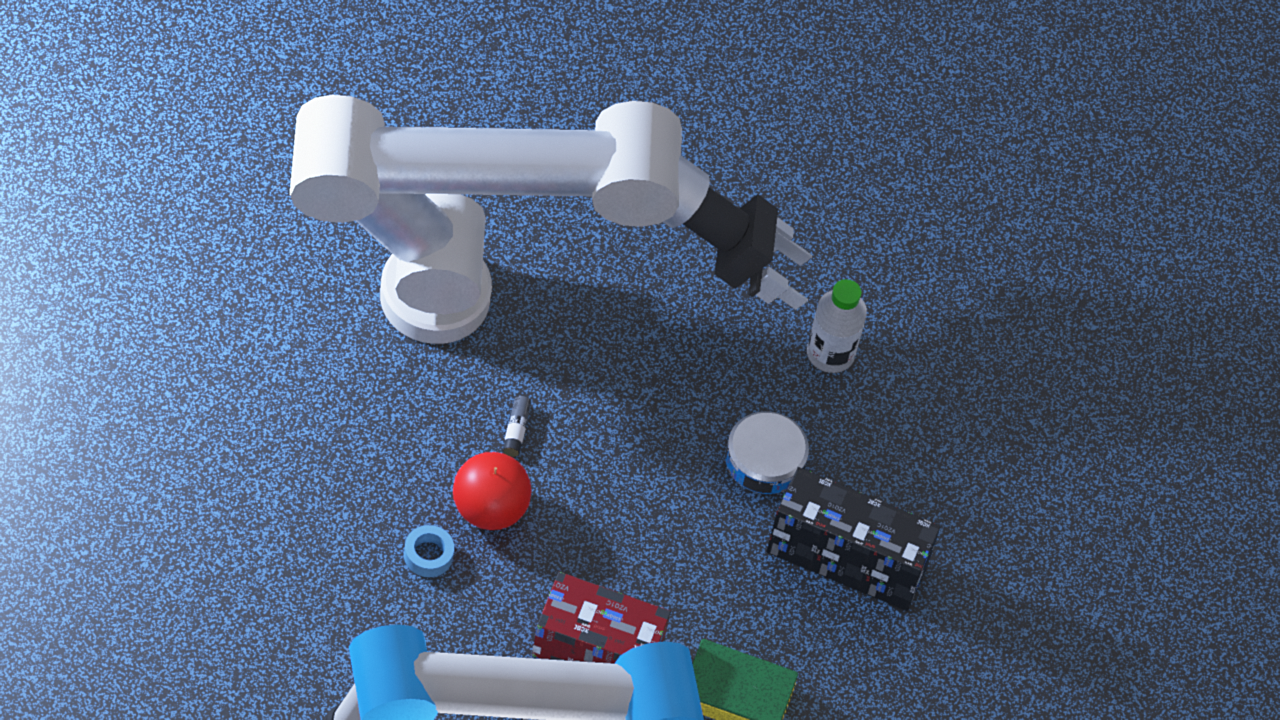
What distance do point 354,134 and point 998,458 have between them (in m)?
0.78

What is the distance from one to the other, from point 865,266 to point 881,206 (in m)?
0.08

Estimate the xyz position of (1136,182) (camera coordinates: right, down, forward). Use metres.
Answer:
(0.549, -0.196, 5.062)

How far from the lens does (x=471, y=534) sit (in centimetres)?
474.7

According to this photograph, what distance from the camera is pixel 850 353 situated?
15.978ft

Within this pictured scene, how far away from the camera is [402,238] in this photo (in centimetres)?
473.2

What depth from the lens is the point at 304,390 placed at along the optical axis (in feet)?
15.80

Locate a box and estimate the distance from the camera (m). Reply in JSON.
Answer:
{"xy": [852, 538], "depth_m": 4.687}

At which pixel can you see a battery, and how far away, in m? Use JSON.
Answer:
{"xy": [517, 426], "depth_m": 4.799}

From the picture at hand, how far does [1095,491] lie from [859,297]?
0.33 metres

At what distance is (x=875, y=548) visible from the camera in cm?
468.4

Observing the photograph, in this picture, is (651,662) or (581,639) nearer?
(651,662)

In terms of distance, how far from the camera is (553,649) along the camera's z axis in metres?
4.65

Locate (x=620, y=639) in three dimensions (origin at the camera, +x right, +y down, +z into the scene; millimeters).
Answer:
(-20, 282, 4625)

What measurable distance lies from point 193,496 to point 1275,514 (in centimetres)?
114.3

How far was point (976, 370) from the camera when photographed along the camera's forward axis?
491.4 cm

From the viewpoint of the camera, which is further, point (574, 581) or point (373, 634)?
point (574, 581)

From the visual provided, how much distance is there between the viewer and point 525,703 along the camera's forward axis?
13.584 feet

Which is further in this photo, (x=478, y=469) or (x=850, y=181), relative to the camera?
(x=850, y=181)
